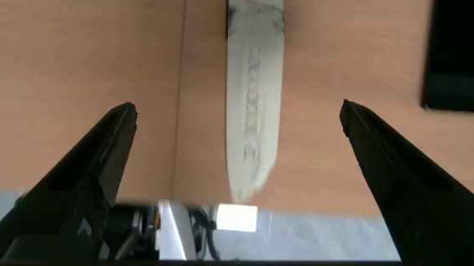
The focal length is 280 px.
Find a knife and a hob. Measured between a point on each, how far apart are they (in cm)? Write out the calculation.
Knife: pixel (253, 91), depth ~ 21.1 cm
Hob: pixel (455, 41), depth ~ 22.0 cm
Gap in the image plane ~ 16.9 cm
Depth gap = 22.0 - 21.1 = 0.9 cm
Total distance = sqrt(gap in the image plane**2 + depth gap**2) = sqrt(16.9**2 + 0.9**2) = 16.9 cm
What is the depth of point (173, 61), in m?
0.219
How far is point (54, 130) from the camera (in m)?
0.222
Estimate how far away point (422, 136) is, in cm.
22.6
